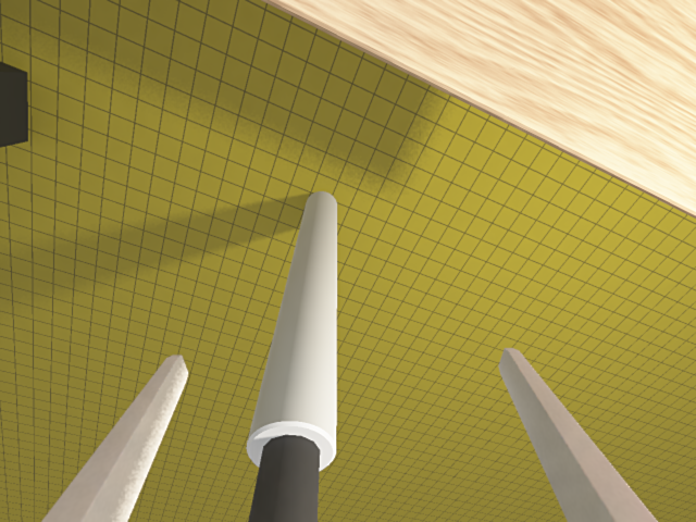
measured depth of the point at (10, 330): 116 centimeters
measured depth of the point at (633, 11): 19 centimeters
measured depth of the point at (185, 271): 107 centimeters
